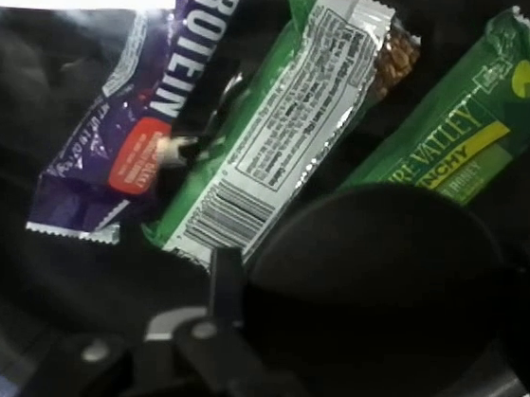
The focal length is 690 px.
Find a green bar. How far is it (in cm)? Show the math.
Location: (468, 117)
Endpoints: (427, 94), (507, 166)
Apparent span = √((507 − 427)² + (166 − 94)²) = 108 px
Real span ≈ 4.2 cm
Depth = focal length × real span ÷ apparent span = 690 × 4.2 ÷ 108 = 26.8 cm
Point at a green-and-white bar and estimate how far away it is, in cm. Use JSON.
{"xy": [281, 122], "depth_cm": 25.7}
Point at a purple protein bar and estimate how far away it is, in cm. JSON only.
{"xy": [194, 36], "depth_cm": 23.7}
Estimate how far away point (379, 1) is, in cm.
25.9
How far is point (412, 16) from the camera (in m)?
0.26
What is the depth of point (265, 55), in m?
0.26
